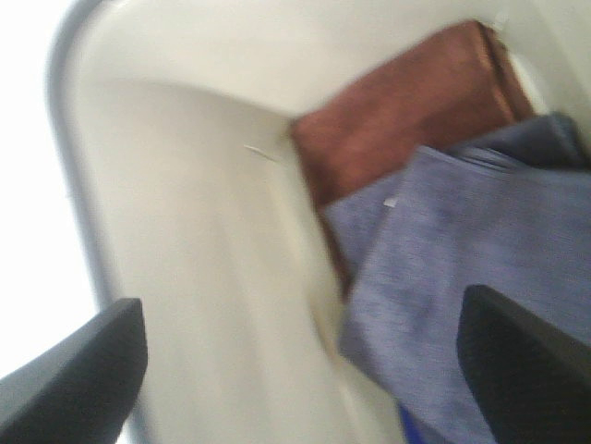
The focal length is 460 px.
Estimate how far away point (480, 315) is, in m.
0.11
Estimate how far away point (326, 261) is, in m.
0.37
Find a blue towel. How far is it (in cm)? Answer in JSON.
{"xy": [461, 240], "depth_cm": 28.3}
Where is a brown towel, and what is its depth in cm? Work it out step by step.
Position in the image: (405, 110)
Edge pixels: (301, 155), (508, 63)
Apparent span = √((508 − 301)² + (155 − 63)²) = 227 px
Real span ≈ 16.1 cm
Depth = focal length × real span / apparent span = 460 × 16.1 / 227 = 32.6 cm
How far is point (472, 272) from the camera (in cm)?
27.4
